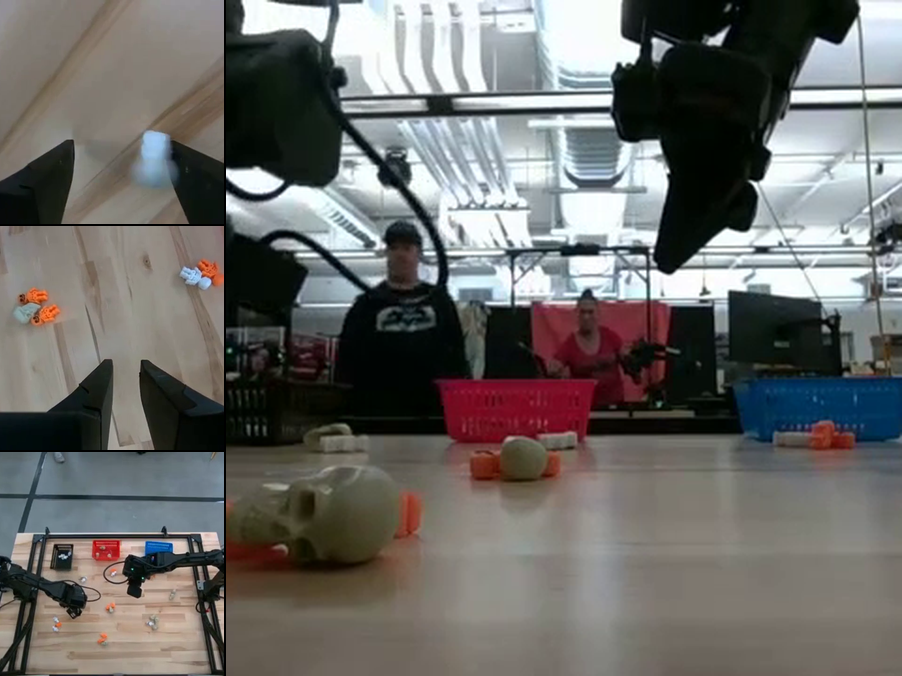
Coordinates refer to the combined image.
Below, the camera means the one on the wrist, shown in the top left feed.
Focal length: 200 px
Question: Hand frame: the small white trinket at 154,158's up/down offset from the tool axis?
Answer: 0.8 centimetres down

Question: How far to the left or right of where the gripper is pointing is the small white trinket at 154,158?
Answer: 2.0 centimetres to the right

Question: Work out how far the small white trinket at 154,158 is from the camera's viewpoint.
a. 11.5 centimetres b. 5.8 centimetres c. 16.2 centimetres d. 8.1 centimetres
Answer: a

